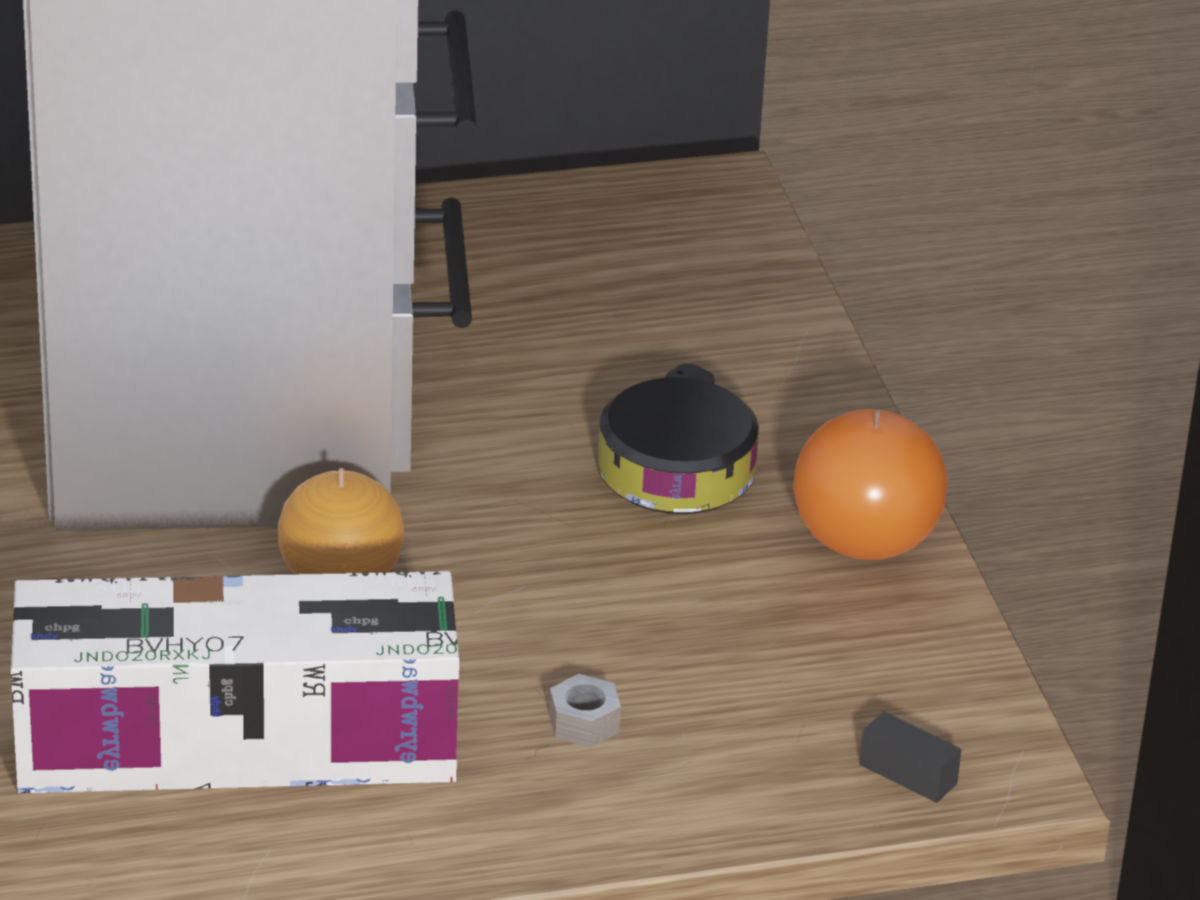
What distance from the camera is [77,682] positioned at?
192.8 centimetres

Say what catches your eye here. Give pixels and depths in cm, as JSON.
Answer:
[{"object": "can", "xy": [678, 445], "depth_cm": 215.8}, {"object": "block", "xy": [910, 756], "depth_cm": 198.3}]

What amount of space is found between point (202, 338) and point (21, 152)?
1.217ft

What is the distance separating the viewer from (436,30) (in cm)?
219.4

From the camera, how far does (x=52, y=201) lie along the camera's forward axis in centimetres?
201.5

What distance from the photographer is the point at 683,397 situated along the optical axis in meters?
2.19

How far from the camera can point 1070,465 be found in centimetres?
347.8

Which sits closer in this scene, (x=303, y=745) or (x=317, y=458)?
(x=303, y=745)

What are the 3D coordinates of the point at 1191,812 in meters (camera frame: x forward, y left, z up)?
(2.769, -0.401, -0.246)

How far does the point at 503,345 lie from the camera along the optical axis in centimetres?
228.8

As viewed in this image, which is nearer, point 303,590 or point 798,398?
point 303,590

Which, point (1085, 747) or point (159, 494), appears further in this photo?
point (1085, 747)

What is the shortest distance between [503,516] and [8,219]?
0.43m

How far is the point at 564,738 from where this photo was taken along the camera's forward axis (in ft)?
6.60

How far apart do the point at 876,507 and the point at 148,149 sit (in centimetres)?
41.5

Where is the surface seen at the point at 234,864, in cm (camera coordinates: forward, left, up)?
(193.1, 17.3, -19.6)

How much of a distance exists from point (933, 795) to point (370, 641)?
285 mm

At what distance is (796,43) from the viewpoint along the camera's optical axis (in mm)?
4032
